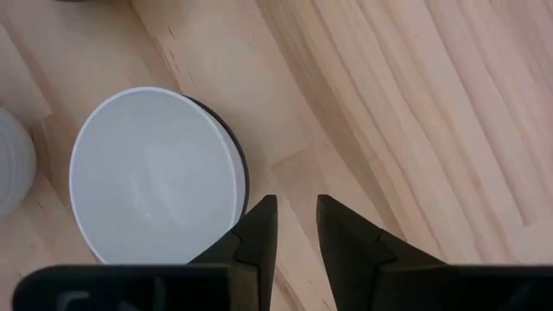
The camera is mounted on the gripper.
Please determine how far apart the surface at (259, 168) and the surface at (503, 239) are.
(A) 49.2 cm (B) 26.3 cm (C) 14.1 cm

(B) 26.3 cm

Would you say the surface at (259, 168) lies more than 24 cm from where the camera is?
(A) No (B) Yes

(B) Yes

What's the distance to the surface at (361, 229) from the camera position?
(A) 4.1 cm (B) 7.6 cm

(B) 7.6 cm

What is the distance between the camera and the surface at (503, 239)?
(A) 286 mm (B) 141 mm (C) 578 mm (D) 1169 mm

(A) 286 mm

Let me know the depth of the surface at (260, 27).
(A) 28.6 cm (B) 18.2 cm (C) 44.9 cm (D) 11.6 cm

(A) 28.6 cm

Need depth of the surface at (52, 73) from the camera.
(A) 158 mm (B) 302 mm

(B) 302 mm

